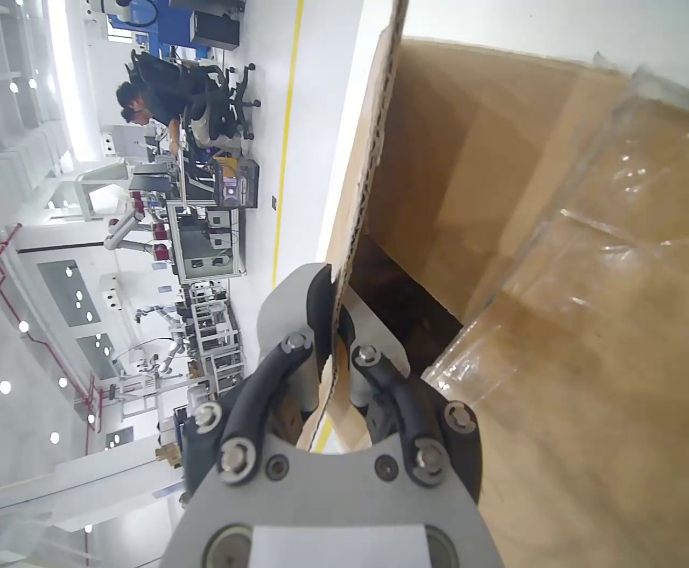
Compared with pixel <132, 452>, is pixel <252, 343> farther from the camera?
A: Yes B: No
B: No
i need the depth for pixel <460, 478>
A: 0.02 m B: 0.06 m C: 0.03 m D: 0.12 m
B: 0.06 m
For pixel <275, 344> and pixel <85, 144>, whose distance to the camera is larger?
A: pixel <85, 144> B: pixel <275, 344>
A: pixel <85, 144>
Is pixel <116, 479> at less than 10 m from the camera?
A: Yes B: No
A: Yes
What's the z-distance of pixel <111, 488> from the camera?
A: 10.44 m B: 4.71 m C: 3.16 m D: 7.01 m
B: 4.71 m
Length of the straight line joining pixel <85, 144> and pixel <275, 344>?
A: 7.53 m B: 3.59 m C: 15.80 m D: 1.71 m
A: 7.53 m
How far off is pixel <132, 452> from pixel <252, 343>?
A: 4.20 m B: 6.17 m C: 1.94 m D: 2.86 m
A: 4.20 m
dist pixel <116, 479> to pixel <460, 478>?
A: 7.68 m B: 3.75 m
A: 7.68 m
